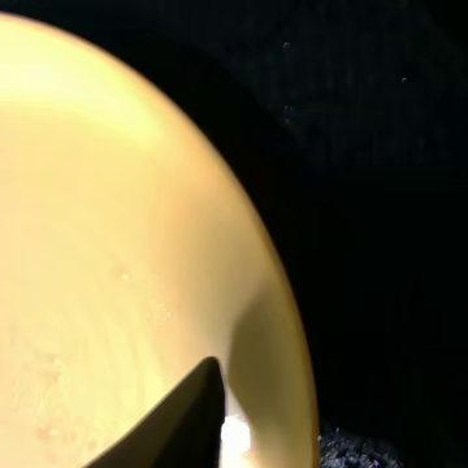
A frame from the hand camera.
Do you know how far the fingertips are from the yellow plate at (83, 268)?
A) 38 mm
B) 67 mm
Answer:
B
